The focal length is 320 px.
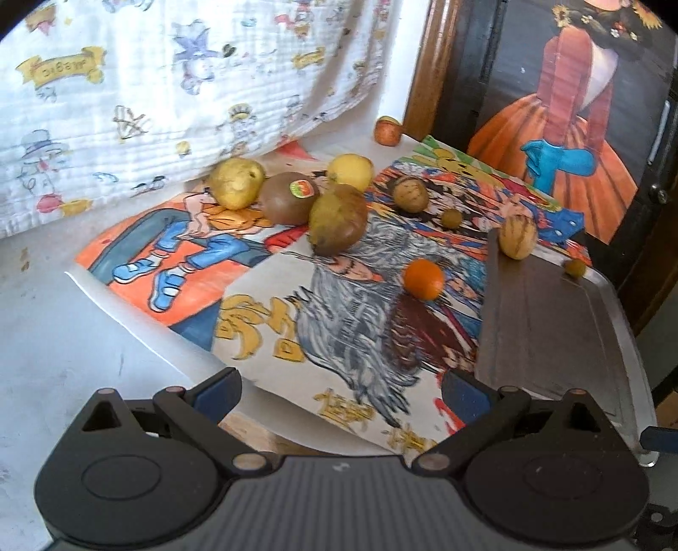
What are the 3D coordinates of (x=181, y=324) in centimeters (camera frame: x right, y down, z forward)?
(-9.9, 1.9, 17.6)

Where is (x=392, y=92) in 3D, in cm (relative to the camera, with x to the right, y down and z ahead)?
(12.4, -49.3, 64.9)

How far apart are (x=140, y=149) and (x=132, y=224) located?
74mm

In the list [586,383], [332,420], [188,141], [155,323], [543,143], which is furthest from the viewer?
[543,143]

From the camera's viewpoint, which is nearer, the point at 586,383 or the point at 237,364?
the point at 237,364

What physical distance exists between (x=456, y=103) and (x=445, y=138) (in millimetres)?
123

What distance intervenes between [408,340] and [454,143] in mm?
874

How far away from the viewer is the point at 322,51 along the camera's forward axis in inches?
12.89

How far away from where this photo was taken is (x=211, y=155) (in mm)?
271

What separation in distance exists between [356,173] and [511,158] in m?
0.723

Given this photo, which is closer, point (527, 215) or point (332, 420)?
point (332, 420)

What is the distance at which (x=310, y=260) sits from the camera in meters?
0.254

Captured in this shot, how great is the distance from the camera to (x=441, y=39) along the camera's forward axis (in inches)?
20.33

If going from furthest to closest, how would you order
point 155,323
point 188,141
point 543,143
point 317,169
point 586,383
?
1. point 543,143
2. point 317,169
3. point 188,141
4. point 586,383
5. point 155,323

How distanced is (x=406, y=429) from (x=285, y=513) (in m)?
0.112

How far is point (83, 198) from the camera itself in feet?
0.576

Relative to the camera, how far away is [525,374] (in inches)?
7.97

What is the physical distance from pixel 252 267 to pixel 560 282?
13.54 inches

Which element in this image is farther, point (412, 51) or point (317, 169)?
point (412, 51)

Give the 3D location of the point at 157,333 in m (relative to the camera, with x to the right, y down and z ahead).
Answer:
(-0.114, 0.025, 0.171)

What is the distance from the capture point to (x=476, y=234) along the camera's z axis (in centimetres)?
36.6

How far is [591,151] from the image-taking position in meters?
0.645

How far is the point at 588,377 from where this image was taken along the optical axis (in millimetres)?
206
